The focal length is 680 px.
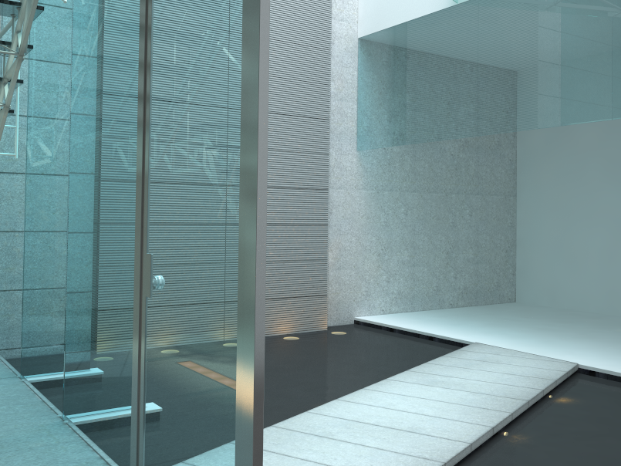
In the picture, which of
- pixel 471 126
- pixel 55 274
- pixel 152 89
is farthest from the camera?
pixel 471 126

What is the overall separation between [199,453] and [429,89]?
14.0 feet

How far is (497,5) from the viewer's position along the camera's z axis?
4975 mm

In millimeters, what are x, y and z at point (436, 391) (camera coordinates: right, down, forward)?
(681, 856, 3713)

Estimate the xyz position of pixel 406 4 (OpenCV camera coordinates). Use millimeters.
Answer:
(831, -1990, 5829)

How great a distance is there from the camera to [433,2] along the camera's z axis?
18.2 feet

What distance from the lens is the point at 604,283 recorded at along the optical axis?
22.2 ft

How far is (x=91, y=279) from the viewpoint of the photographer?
2.86m

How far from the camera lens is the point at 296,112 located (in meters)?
5.85

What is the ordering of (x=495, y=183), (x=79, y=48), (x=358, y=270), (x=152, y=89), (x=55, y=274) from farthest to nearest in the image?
(x=495, y=183) → (x=358, y=270) → (x=55, y=274) → (x=79, y=48) → (x=152, y=89)

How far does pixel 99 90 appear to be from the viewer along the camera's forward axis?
2789 mm

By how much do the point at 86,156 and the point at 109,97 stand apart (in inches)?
14.8

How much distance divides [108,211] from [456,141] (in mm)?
5125

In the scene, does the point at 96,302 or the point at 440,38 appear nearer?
the point at 96,302

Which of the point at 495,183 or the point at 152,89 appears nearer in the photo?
the point at 152,89

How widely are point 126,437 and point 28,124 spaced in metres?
2.20

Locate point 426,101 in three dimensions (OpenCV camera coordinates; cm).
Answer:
(97, -110, 562)

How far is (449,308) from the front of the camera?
7.12 metres

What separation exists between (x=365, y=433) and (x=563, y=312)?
4527 mm

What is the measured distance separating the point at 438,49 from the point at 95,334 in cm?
382

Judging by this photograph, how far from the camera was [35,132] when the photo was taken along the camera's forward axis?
376 cm

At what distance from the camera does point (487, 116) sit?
5067mm

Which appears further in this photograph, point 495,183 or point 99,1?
point 495,183
